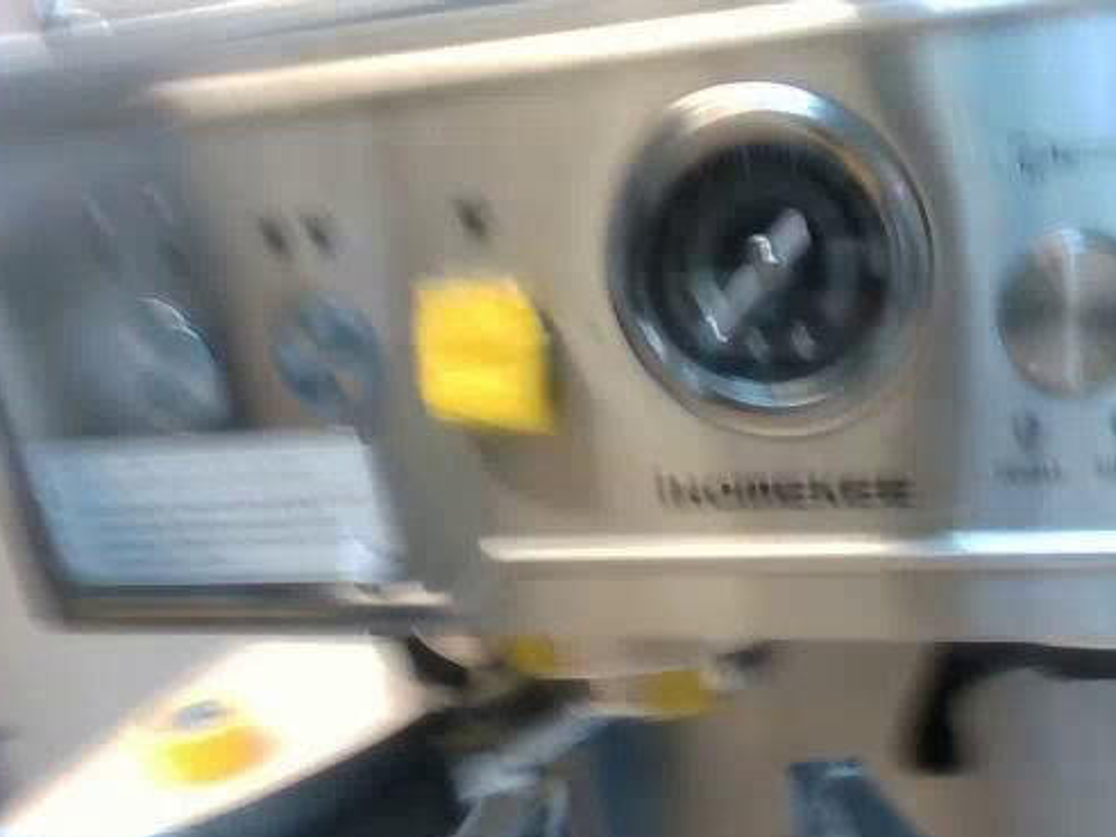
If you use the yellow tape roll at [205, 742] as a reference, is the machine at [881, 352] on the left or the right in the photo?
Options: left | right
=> right
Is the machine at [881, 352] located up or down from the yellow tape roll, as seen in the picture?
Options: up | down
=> up
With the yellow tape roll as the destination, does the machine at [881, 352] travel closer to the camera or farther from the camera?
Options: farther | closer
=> farther
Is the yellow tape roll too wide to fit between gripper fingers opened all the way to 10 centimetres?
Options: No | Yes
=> No
